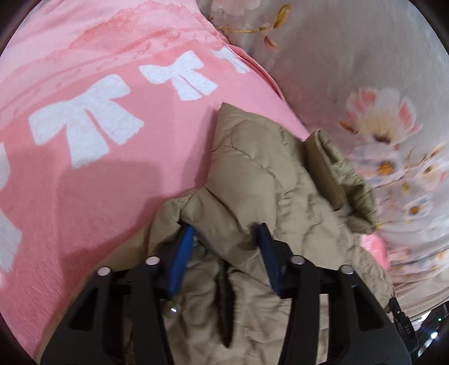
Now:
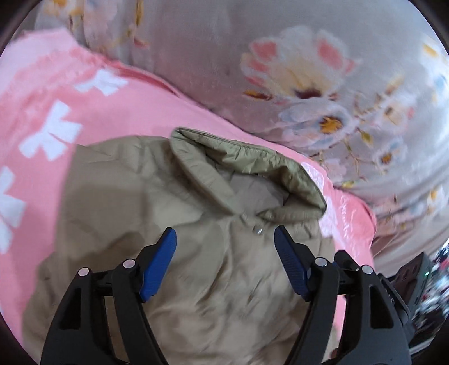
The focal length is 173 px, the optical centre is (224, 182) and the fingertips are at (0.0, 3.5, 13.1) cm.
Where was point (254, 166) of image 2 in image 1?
[345, 178]
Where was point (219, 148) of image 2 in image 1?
[336, 155]
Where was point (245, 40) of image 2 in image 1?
[357, 84]
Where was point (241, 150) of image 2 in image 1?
[344, 163]
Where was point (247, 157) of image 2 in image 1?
[345, 169]
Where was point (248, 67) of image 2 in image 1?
[351, 103]
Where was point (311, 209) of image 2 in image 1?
[365, 223]
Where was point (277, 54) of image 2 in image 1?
[374, 103]
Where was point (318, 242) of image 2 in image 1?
[359, 253]
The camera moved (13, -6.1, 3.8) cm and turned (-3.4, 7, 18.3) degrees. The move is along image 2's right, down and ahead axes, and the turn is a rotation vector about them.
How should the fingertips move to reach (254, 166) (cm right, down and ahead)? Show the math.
Match in image 1: (345, 178)
Lens distortion: too large to triangulate
Depth ≈ 25.0 cm
Right of the camera = (x - centre x) · depth / focal length = (254 - 224) · 25.0 / 173 = 4.3 cm
Down from the camera = (y - centre y) · depth / focal length = (166 - 182) · 25.0 / 173 = -2.3 cm
Offset = (right, down, depth) - fingertips = (4.3, -2.3, 25.0) - (0.0, 3.5, 13.1) = (4.3, -5.8, 11.9) cm
Between the fingers? no
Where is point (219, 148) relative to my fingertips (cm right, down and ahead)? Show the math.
Match in image 1: (336, 155)
Lens distortion: too large to triangulate
Depth ≈ 21.1 cm
Right of the camera = (x - centre x) · depth / focal length = (219 - 224) · 21.1 / 173 = -0.6 cm
Down from the camera = (y - centre y) · depth / focal length = (148 - 182) · 21.1 / 173 = -4.1 cm
Offset = (right, down, depth) - fingertips = (-0.6, -4.1, 21.1) - (0.0, 3.5, 13.1) = (-0.6, -7.6, 8.0) cm
Between the fingers? no
